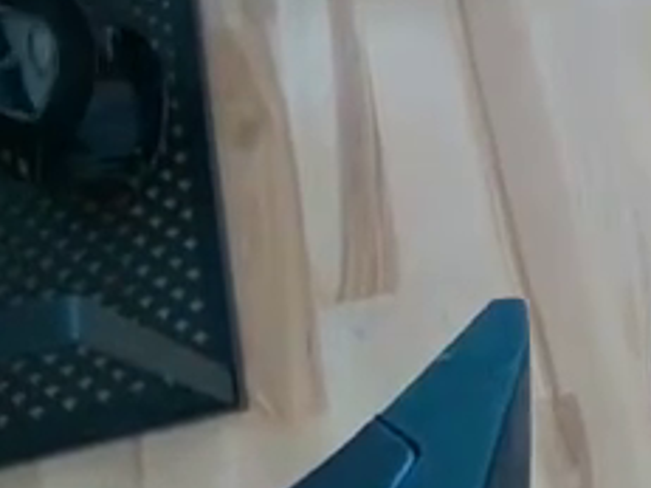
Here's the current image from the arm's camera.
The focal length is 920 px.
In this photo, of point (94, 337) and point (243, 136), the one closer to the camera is point (94, 337).
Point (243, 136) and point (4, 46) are 116 mm apart.
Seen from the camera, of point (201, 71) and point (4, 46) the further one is point (201, 71).
